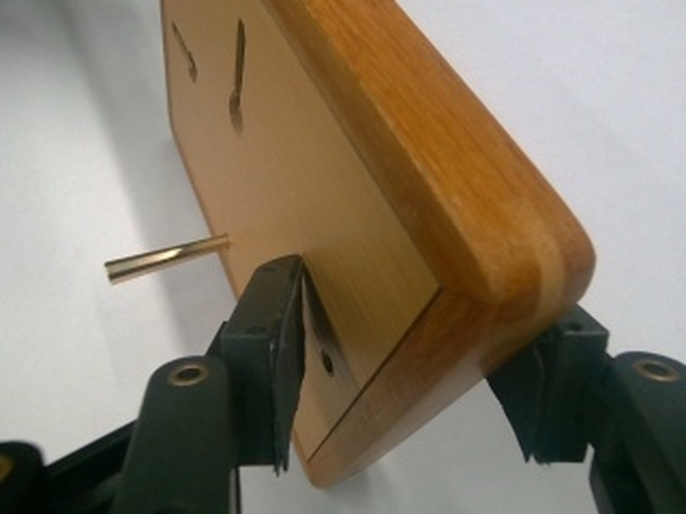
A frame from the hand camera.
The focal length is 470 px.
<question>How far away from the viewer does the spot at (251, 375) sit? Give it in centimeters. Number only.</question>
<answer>7</answer>
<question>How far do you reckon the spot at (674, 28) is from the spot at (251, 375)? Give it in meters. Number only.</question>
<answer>0.32</answer>
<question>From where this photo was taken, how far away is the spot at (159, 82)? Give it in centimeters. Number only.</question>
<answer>24</answer>
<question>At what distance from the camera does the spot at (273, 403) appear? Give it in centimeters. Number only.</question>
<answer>7</answer>
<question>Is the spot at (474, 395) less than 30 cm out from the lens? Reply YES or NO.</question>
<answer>YES</answer>
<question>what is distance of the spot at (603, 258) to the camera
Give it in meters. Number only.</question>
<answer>0.19</answer>
